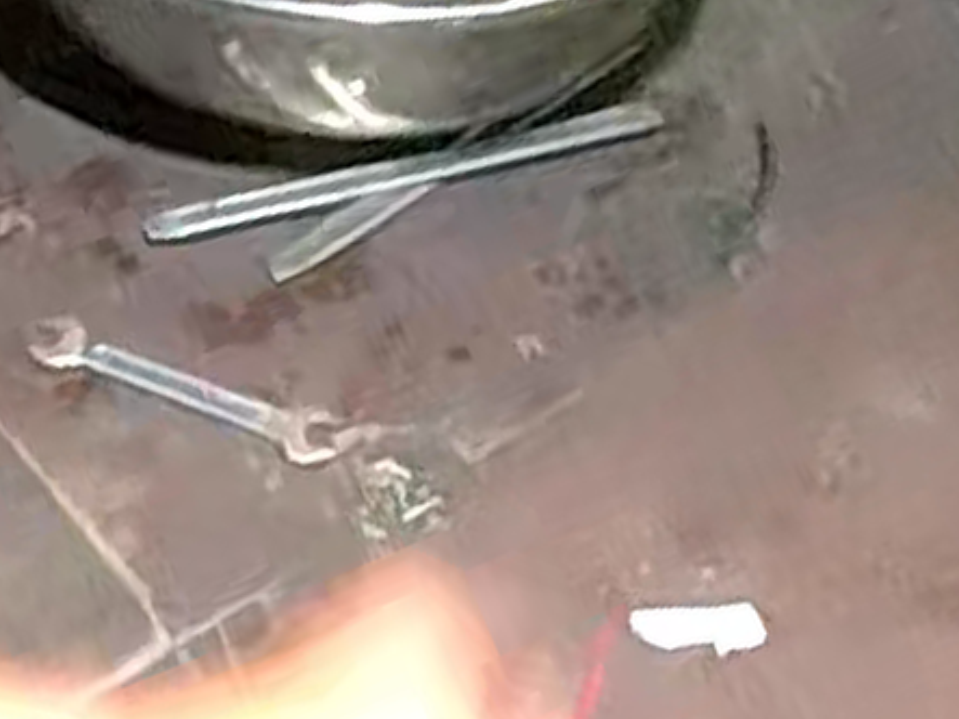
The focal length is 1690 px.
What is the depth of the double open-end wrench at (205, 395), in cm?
73.5
